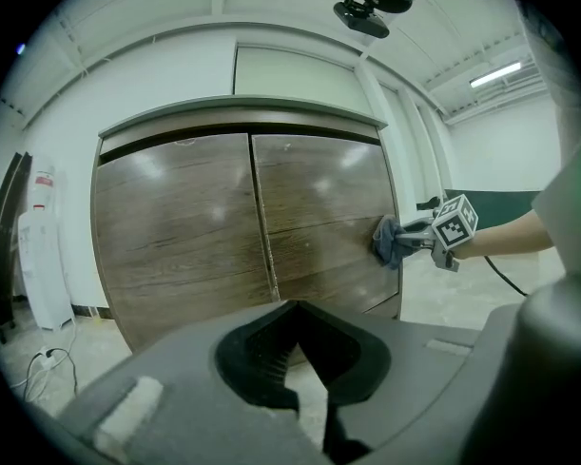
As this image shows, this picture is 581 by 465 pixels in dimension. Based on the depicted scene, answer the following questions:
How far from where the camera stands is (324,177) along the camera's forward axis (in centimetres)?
28.7

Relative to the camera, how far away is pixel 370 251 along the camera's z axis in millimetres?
326

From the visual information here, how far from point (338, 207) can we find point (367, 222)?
9.2 cm

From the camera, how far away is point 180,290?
0.706 feet

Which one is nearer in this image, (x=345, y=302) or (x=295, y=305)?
(x=295, y=305)

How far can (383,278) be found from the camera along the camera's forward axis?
0.34 metres

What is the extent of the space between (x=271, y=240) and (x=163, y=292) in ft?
0.76

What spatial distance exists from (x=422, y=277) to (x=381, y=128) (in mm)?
1125

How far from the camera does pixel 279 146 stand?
25.9 centimetres

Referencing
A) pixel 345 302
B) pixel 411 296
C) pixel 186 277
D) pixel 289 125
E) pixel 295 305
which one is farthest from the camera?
pixel 411 296

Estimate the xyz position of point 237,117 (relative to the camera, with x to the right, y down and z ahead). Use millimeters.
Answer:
(-106, -228, 229)

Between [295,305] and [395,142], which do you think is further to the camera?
[395,142]

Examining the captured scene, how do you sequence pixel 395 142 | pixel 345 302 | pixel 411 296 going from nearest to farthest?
pixel 345 302 → pixel 411 296 → pixel 395 142

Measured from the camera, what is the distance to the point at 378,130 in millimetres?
337

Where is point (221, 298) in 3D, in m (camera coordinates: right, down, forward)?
(-0.128, 0.121, 0.237)

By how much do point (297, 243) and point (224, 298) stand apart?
170mm

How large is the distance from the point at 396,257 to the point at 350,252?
0.14 metres

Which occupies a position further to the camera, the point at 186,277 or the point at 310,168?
the point at 310,168

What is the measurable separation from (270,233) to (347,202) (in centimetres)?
18.3

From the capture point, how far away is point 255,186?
25.1 centimetres

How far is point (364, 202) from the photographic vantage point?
1.042 ft

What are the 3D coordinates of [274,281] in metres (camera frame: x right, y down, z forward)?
(-0.031, 0.094, 0.264)

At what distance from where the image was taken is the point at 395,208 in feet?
1.16
